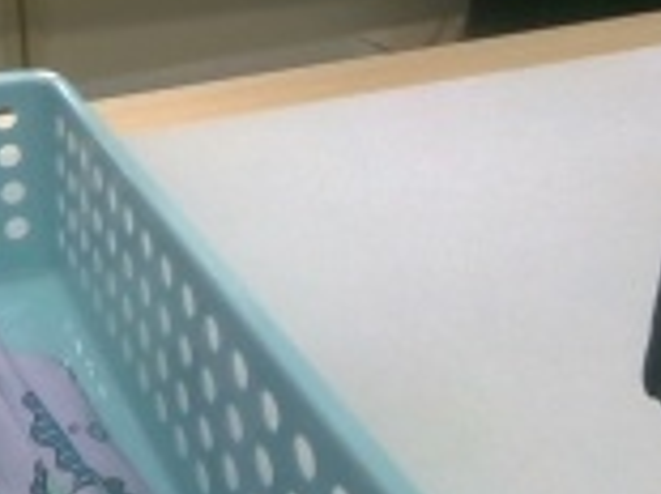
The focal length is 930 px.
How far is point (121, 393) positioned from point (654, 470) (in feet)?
0.541

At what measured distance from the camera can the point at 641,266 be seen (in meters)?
0.415

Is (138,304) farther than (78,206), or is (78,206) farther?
(78,206)

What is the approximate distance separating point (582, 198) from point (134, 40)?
1.316m

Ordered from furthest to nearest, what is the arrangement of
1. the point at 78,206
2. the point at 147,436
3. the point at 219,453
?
1. the point at 78,206
2. the point at 147,436
3. the point at 219,453

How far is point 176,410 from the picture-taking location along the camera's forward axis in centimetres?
26.1

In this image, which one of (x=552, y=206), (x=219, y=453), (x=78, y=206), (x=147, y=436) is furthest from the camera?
(x=552, y=206)

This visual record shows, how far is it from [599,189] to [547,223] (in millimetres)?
49

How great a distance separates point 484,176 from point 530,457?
19.3cm

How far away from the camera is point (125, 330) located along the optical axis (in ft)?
0.962

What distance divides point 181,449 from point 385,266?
6.10 inches

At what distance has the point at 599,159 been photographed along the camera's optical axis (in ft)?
1.645

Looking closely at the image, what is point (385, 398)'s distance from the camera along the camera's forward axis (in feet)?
1.067

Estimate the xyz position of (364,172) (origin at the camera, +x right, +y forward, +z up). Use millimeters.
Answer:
(14, 467, 37)

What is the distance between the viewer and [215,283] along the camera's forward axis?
0.739ft

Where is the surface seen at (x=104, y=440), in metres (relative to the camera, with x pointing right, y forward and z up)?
(-0.064, 0.259, -0.055)

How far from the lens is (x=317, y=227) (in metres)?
0.418

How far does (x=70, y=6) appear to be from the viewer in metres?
1.534

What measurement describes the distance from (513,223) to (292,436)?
0.839 feet

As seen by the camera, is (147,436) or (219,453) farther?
(147,436)

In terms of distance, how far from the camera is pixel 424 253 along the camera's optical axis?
0.408m

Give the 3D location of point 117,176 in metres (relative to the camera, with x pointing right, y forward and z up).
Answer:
(-0.065, 0.276, 0.021)

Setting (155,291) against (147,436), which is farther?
(147,436)
